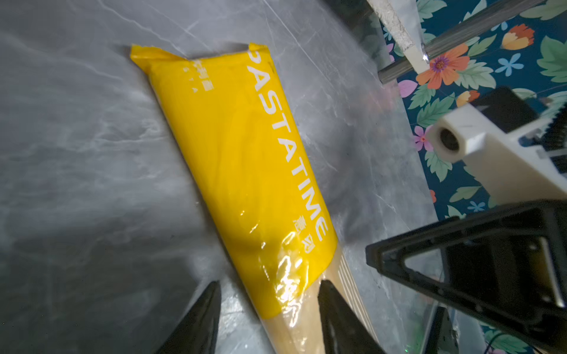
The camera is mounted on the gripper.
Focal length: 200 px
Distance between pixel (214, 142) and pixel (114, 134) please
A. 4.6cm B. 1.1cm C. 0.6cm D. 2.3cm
A

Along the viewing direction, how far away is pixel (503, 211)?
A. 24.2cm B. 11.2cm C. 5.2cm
B

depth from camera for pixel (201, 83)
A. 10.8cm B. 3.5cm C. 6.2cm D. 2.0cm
A

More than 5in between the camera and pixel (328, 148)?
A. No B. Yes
B

